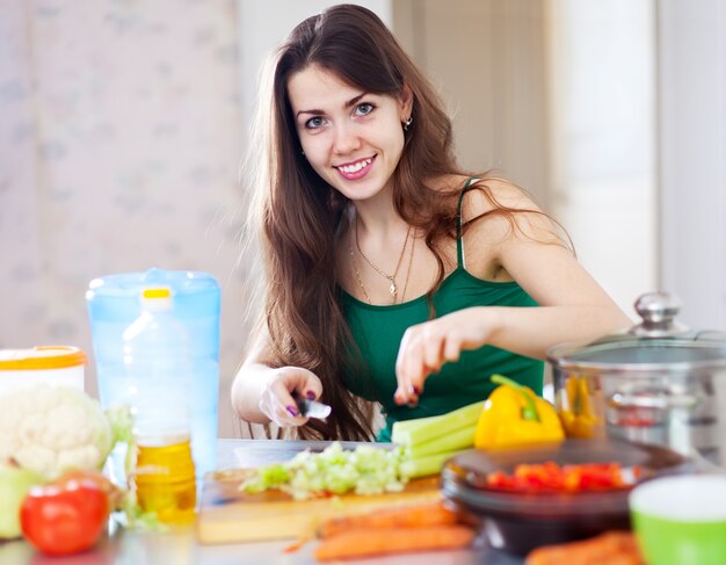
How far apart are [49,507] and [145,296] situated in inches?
11.7

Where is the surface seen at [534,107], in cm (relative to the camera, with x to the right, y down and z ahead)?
(78, -80, 452)

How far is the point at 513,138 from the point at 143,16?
5.62 feet

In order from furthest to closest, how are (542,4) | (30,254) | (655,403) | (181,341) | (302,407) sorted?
(542,4) → (30,254) → (302,407) → (181,341) → (655,403)

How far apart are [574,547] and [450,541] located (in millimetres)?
149

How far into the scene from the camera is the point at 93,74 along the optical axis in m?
3.78

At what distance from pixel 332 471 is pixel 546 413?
28cm

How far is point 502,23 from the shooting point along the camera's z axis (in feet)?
14.5

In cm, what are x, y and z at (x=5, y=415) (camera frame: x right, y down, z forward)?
(-44, 16, 121)

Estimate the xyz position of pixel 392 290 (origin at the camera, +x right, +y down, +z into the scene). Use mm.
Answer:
(61, 17, 2062)

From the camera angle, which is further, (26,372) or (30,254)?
(30,254)

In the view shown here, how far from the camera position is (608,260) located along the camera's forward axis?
4.46 m

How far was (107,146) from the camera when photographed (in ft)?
12.5

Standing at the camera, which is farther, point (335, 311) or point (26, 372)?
point (335, 311)

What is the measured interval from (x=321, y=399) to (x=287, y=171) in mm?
479

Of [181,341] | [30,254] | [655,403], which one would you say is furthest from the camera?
[30,254]

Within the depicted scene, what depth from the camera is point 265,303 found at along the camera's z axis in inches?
83.3

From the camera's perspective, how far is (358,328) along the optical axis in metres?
2.05

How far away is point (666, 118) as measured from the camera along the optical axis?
4148mm

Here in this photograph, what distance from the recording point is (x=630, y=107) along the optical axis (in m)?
4.25

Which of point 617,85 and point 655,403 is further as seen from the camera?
point 617,85

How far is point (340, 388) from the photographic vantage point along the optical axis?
2016mm

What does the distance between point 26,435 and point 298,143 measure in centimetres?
102
